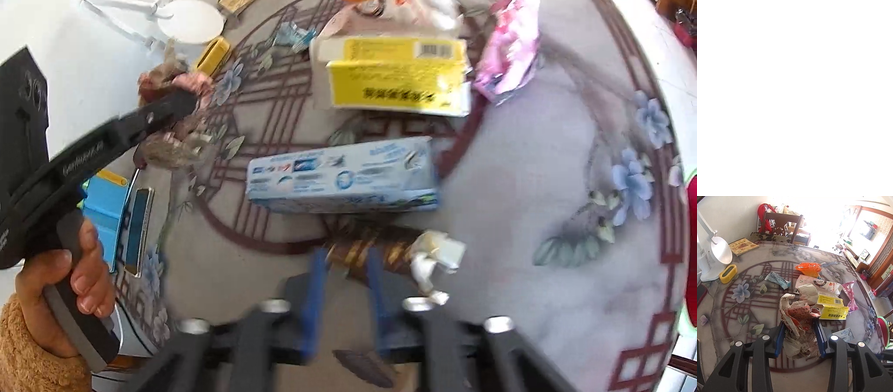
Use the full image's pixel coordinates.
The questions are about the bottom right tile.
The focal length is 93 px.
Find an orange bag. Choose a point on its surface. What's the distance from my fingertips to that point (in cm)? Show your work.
Where the fingertips would meet: pixel (800, 321), depth: about 13.1 cm
Orange bag: pixel (809, 268), depth: about 33.3 cm
Forward = object depth - fingertip depth = 33.3 - 13.1 = 20.2 cm
Right of the fingertips: about 3.5 cm
Down from the fingertips: about -14.3 cm
Distance = sqrt(forward^2 + right^2 + down^2) = sqrt(20.2^2 + 3.5^2 + (-14.3)^2) = 25.0 cm
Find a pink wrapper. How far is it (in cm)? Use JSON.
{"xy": [851, 292], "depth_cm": 32.5}
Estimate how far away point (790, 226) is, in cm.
158.6
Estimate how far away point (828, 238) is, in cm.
354.1
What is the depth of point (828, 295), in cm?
31.3
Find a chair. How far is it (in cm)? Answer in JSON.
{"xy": [782, 225], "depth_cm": 72.5}
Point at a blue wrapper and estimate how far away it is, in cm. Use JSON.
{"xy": [777, 280], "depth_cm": 30.2}
